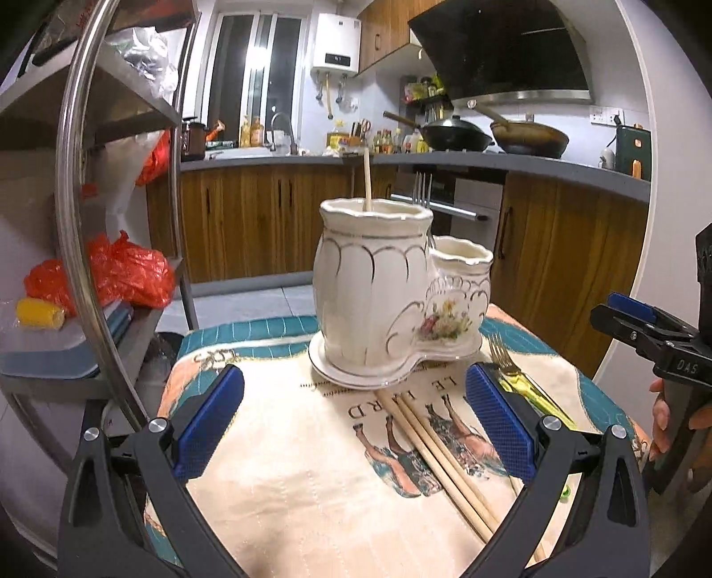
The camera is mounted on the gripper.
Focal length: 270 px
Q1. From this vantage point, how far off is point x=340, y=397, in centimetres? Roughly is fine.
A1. 22 cm

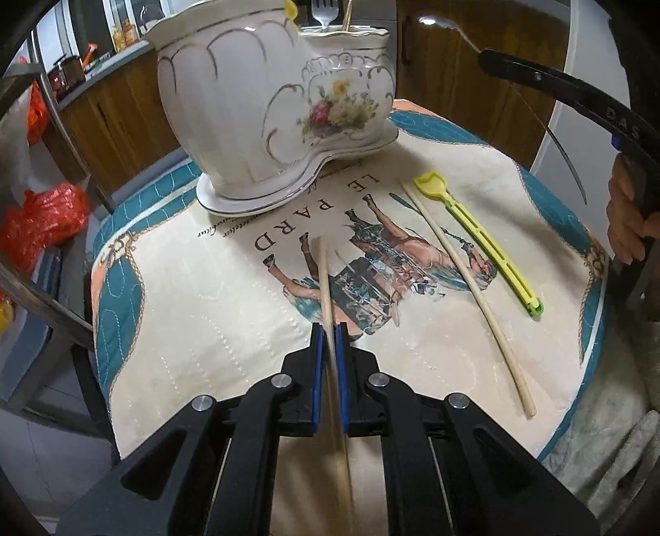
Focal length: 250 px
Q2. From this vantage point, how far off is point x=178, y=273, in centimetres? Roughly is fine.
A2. 16 cm

